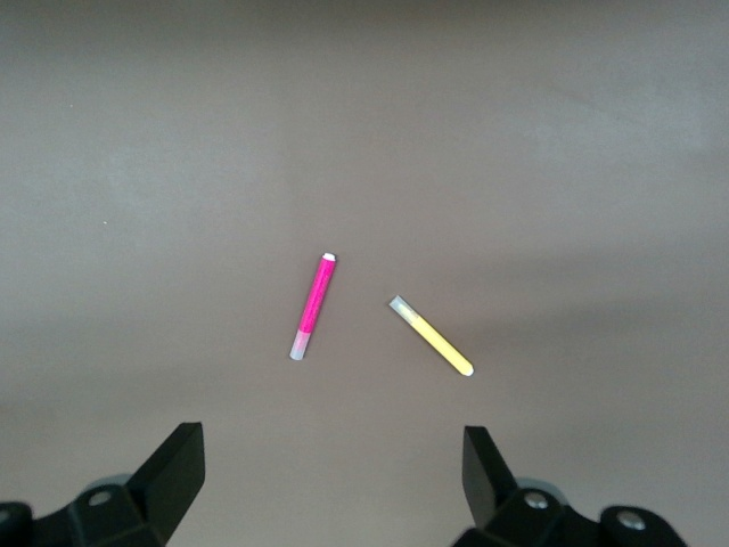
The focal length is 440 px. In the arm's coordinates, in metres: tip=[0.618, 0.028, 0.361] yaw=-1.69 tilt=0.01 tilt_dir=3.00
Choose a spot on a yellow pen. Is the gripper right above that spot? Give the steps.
Yellow pen: pixel (399, 304)
Going straight down, the gripper lands at: (355, 286)
Error right in the image ≈ 0.052 m
Error up in the image ≈ -0.022 m
Image right, in the arm's axes = (cos(yaw), sin(yaw)) = (cos(-1.69), sin(-1.69)) = (-0.119, -0.993)
Image up, in the arm's axes = (-sin(yaw), cos(yaw)) = (0.993, -0.119)
Move = error right × image right + error up × image up = 0.052 × (-0.119, -0.993) + (-0.022) × (0.993, -0.119) = (-0.028, -0.049) m
Target = tip + move = (0.618, 0.028) + (-0.028, -0.049) = (0.590, -0.021) m
Distance to move = √((-0.028)² + (-0.049)²) = 0.056 m
Lined up (within 0.02 m)? 0.056 ≥ 0.02, so no
